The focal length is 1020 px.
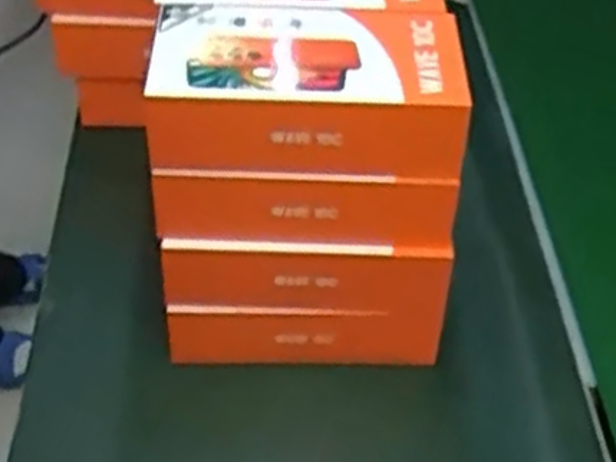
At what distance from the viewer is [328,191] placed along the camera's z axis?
2.030 ft

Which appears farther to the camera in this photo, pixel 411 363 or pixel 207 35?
pixel 411 363

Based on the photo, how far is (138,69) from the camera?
32.07 inches

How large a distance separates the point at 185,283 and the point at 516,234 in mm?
310

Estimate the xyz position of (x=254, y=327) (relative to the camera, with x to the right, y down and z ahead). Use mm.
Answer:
(-36, 66, 697)

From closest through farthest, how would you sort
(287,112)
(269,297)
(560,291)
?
(287,112)
(269,297)
(560,291)

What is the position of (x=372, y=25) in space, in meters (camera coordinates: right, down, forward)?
(0.040, -0.126, 0.627)

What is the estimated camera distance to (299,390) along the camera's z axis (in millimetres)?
729

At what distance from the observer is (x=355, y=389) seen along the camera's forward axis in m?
0.729

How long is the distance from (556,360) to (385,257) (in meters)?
0.192

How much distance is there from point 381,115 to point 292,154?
0.058m

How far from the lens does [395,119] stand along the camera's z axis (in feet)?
1.917

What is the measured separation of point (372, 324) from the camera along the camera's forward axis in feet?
2.288

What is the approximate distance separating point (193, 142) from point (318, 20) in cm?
11.3

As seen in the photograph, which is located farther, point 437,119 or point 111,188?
point 111,188

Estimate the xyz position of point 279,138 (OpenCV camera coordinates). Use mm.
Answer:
(-17, -53, 591)

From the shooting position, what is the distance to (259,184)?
0.618 m

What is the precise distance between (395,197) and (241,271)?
113 mm

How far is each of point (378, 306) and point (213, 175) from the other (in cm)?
15.3

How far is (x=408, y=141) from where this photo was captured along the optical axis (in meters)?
0.595

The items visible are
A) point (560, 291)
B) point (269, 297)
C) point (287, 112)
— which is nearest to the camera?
point (287, 112)

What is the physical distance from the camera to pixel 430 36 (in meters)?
0.618

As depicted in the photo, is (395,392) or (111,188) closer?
(395,392)
